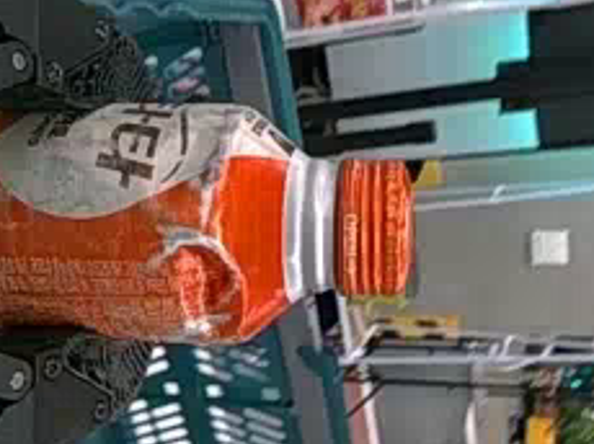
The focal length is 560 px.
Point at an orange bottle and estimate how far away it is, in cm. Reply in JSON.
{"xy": [138, 220], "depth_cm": 13.0}
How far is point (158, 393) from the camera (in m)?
0.501
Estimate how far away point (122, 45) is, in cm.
16.1
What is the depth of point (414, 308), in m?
2.319
